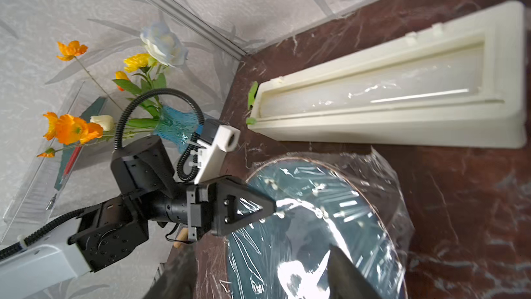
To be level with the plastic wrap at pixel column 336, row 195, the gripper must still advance 107 millimetres.
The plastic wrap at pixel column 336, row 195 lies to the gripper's right.
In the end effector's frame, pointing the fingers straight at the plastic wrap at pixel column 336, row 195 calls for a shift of 76 millimetres to the right and 65 millimetres down.
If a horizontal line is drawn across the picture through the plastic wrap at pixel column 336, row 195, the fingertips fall below it.
